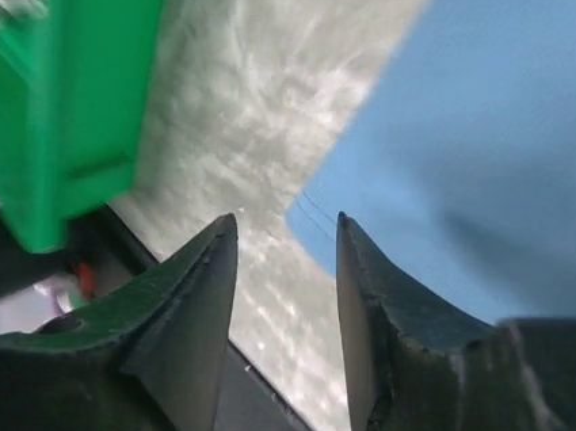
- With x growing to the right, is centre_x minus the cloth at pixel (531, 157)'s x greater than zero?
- no
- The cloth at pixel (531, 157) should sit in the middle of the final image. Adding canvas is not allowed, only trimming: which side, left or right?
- left
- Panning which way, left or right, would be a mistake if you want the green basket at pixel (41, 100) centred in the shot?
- right
